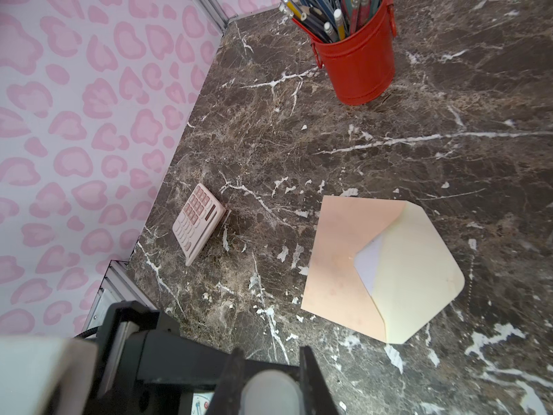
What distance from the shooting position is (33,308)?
0.522m

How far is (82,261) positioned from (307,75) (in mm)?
678

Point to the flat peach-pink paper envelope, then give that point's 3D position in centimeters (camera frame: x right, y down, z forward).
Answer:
(340, 265), at (8.8, 7.5, 32.1)

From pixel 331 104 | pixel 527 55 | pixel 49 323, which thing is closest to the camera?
pixel 527 55

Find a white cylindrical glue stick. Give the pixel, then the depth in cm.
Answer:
[269,392], 8.8 cm

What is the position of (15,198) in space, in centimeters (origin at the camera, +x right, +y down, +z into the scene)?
(-53.8, -1.8, 46.1)

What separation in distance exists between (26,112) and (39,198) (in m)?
0.165

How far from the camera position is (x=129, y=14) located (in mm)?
539

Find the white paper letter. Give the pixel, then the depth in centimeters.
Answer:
[369, 265], 30.3 centimeters

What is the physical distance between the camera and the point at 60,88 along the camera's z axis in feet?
1.567

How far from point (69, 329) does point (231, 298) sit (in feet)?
1.730

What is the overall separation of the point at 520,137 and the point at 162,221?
631 mm

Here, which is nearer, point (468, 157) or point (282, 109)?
point (468, 157)

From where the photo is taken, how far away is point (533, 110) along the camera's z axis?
26.6 centimetres

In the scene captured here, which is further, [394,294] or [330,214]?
[330,214]

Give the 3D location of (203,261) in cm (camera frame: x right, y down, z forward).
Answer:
(-14.4, 10.0, 45.4)

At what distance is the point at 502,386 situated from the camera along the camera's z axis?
22.2 cm

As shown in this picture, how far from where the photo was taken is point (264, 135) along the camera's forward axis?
1.529 ft

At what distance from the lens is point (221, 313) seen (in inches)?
15.74

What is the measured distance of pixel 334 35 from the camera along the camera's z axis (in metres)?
0.272
